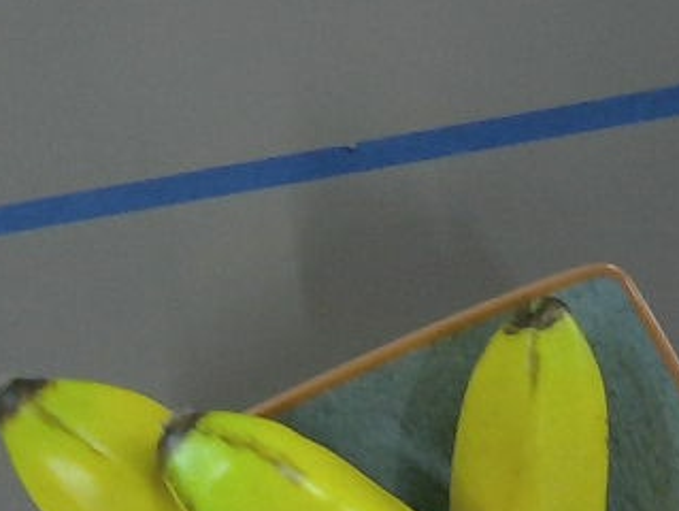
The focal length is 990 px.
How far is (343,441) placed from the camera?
28.7 cm

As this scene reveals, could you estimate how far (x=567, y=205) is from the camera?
33.1 cm

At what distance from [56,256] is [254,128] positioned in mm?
83

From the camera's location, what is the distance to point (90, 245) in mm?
353

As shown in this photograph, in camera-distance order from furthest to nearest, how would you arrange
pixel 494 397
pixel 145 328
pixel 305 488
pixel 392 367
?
pixel 145 328, pixel 392 367, pixel 494 397, pixel 305 488

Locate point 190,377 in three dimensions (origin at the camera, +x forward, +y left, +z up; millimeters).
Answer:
(347, 51, -42)

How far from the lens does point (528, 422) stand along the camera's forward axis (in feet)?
0.81

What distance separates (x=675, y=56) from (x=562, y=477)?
0.16m

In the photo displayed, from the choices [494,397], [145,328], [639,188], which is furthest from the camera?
[145,328]

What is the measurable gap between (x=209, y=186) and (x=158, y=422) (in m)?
0.11

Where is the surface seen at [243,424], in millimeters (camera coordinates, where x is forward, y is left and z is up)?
(237, 22, -40)

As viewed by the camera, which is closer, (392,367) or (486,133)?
(392,367)

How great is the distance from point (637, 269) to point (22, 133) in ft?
0.72

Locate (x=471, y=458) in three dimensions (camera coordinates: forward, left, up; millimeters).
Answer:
(256, -34, -53)

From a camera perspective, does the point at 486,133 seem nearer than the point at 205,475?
No

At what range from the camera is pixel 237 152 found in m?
0.35

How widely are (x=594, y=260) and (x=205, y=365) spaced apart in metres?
0.14

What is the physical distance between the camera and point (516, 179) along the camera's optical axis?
33.4cm

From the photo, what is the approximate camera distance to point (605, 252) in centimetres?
32.9

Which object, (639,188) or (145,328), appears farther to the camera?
(145,328)

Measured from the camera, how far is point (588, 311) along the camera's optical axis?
0.879 feet

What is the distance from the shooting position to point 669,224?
1.071 feet

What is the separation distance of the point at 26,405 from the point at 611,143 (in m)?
0.20
